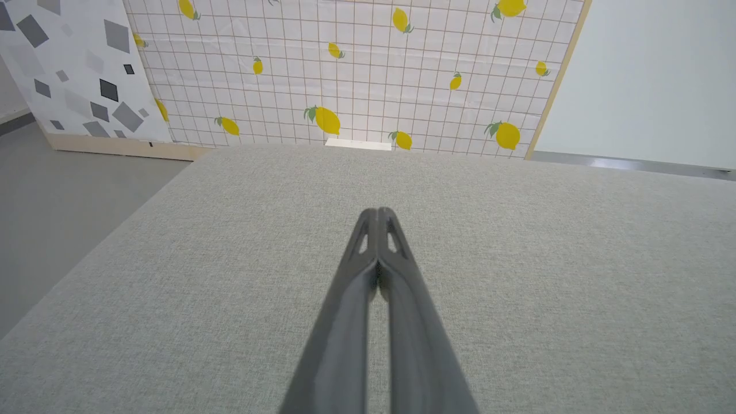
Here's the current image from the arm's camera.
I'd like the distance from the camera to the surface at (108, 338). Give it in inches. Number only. 7.5
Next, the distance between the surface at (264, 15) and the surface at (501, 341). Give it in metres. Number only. 0.915
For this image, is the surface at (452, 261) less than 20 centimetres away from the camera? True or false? False.
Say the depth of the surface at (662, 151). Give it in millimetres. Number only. 1075
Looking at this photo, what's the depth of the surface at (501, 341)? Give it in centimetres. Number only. 19.0
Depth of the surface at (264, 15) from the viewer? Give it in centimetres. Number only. 77.1
